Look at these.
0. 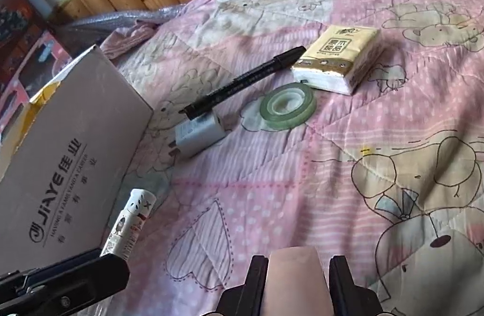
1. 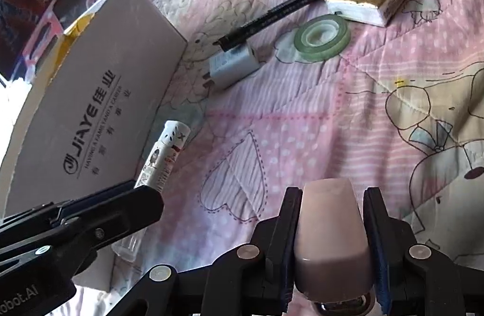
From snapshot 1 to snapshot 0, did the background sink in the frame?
Yes
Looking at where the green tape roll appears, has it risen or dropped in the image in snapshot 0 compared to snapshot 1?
Dropped
